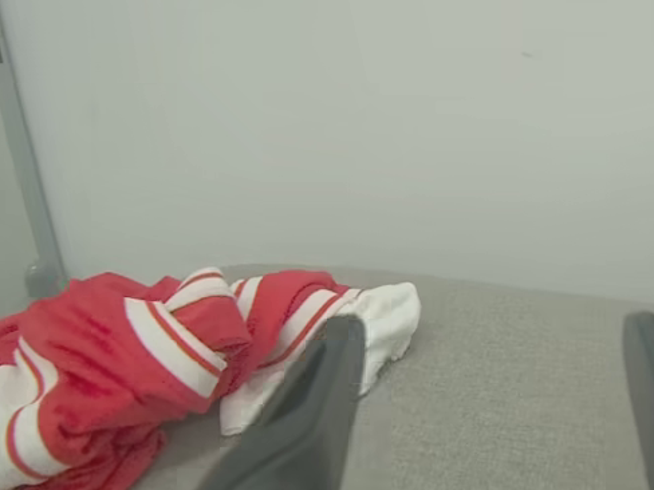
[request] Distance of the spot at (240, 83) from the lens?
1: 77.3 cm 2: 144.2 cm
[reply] 1: 77.3 cm
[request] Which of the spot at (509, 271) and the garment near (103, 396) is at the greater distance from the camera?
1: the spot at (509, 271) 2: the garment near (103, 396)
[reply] 1: the spot at (509, 271)
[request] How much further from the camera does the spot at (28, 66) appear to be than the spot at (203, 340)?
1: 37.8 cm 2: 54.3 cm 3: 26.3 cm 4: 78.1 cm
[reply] 2: 54.3 cm
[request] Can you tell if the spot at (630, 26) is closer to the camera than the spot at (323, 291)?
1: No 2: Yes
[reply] 1: No
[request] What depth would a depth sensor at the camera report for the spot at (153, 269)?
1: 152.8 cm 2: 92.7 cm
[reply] 2: 92.7 cm
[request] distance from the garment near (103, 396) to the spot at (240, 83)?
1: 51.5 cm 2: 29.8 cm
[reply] 1: 51.5 cm
